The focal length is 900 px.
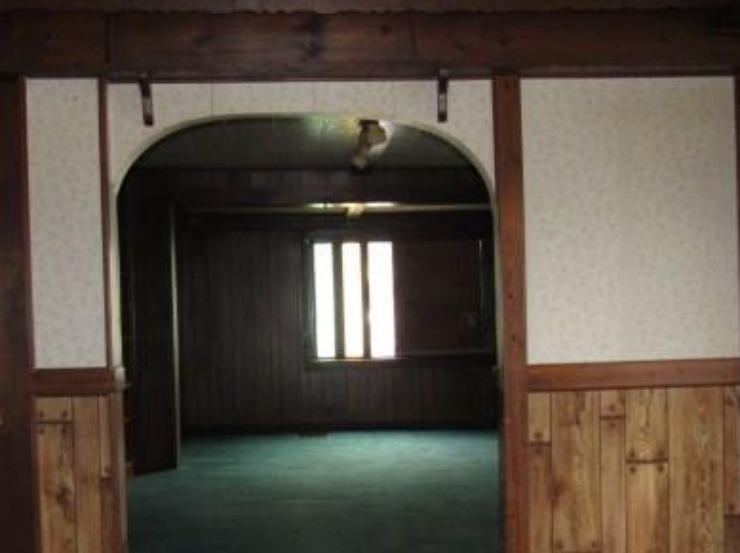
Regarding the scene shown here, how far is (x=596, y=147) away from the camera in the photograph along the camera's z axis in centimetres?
410

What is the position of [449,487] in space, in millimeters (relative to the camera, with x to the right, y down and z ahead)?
(631, 1669, 6999)

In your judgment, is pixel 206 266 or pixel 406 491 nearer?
pixel 406 491

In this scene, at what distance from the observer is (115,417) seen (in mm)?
3897

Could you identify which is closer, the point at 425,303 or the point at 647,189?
the point at 647,189

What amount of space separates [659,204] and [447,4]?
128 centimetres

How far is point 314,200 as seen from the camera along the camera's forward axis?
8539 millimetres

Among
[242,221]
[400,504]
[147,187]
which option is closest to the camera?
[400,504]

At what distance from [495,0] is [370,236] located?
713 centimetres

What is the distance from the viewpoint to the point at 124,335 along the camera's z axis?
25.9 feet

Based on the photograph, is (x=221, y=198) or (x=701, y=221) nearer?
(x=701, y=221)

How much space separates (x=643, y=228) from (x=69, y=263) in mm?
2555

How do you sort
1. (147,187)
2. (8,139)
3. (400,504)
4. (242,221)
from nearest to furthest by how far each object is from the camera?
(8,139), (400,504), (147,187), (242,221)

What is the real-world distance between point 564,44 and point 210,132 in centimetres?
352

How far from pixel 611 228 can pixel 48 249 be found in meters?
2.50

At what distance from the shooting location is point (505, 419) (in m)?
3.97

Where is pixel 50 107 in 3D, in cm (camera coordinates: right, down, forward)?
(-141, -74, 396)

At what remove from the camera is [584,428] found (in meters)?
3.99

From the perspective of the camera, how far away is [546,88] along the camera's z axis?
13.5ft

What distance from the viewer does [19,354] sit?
3.88 m

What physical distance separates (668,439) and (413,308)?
7080 mm

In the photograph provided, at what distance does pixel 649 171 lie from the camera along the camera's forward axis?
4109 millimetres

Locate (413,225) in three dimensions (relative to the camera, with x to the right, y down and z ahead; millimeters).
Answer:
(527, -615, 11022)
